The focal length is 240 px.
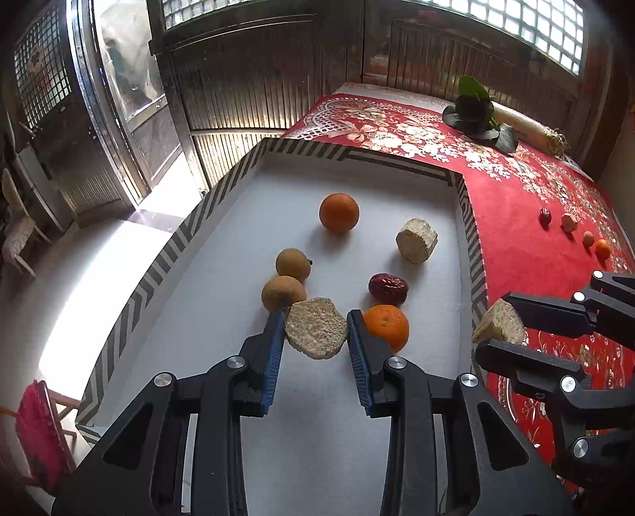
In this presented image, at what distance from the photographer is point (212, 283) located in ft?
0.59

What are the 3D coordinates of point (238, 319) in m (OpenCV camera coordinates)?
(-0.053, 0.042, 0.162)

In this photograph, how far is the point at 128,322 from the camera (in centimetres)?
12.9

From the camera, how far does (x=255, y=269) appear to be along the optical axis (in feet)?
0.61

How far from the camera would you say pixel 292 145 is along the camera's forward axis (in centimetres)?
25.3

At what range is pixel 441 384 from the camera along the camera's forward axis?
0.230 feet

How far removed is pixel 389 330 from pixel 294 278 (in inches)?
2.67

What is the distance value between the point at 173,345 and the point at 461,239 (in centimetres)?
25.1

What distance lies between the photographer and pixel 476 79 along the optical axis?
17.36 inches

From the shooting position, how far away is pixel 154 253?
121.3 centimetres

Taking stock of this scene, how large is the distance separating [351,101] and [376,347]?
19.90 inches

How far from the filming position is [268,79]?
25.66 inches

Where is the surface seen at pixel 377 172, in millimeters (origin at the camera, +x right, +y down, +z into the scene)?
(67, -93, 245)

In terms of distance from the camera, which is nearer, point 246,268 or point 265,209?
point 246,268

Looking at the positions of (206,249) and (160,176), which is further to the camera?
(160,176)

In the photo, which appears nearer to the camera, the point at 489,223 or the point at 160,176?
the point at 489,223

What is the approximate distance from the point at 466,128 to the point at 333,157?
0.33m
